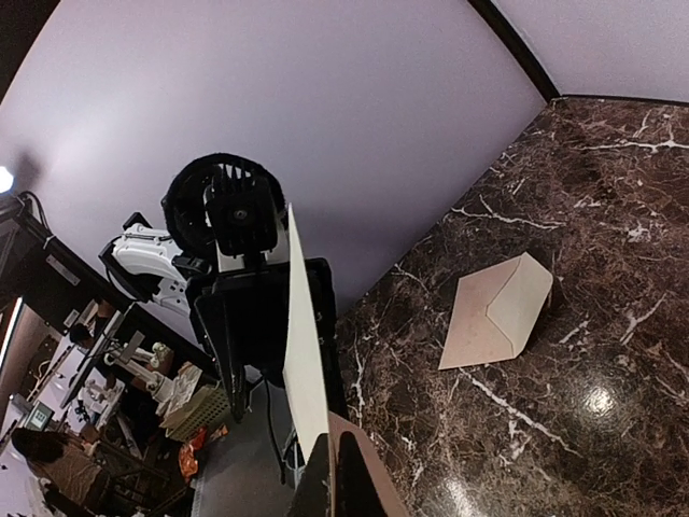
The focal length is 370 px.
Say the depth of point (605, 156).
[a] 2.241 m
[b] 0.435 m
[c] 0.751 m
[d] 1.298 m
b
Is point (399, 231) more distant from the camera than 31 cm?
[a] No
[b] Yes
b
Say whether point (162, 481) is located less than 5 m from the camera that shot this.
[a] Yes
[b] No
a
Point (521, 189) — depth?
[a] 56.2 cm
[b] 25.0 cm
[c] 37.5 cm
a
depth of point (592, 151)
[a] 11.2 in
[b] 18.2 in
b
